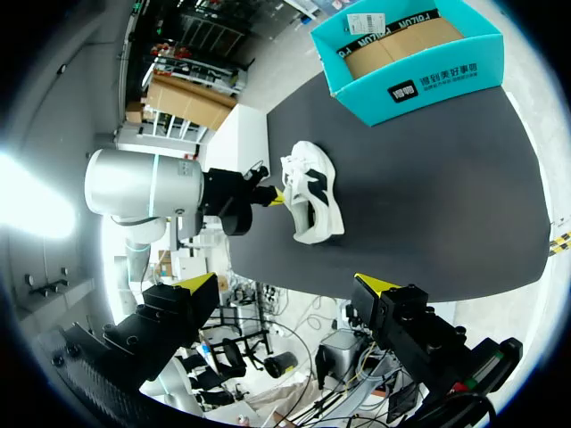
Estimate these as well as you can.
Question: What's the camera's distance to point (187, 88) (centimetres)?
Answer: 254.3 centimetres

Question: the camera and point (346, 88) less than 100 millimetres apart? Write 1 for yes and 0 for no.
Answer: 0

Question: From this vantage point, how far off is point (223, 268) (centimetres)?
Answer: 292.6 centimetres

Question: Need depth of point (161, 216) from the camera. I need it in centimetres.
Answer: 24.1 centimetres

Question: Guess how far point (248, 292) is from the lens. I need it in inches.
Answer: 80.9 inches

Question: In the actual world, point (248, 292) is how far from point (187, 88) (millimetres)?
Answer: 3461 millimetres

